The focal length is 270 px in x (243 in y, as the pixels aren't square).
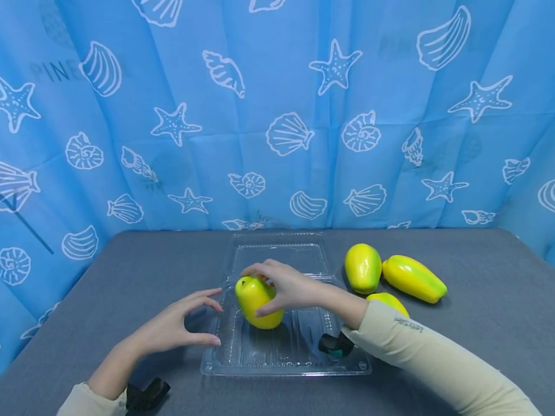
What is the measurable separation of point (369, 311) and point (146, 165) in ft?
1.81

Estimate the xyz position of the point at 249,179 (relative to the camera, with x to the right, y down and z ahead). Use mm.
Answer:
(-64, -74, 629)

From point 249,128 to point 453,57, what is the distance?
0.38m

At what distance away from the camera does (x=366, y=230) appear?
2.326 feet

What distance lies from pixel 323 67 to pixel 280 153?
0.641 feet

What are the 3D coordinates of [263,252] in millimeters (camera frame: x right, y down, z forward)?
(-32, 114, 638)

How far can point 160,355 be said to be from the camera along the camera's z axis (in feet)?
1.44

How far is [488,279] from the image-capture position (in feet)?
1.84

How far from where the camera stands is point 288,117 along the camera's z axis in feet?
1.79

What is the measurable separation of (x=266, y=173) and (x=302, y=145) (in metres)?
0.11

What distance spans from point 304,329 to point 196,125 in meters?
0.47

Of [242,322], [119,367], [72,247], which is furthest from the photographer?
[72,247]

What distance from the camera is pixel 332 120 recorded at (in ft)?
1.78

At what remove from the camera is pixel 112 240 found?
2.300 ft

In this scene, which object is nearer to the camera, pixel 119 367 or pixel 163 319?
pixel 119 367

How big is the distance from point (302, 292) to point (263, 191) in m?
0.34

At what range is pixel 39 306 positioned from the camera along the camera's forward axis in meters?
0.51

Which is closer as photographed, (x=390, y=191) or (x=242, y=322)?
(x=242, y=322)

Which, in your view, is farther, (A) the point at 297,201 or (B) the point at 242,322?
(A) the point at 297,201

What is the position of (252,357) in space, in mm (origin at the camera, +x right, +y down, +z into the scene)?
(-39, 263, 434)

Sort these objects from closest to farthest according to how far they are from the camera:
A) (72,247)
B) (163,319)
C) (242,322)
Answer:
(163,319)
(242,322)
(72,247)

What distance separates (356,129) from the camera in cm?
55.4

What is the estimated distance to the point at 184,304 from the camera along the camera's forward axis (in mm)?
409
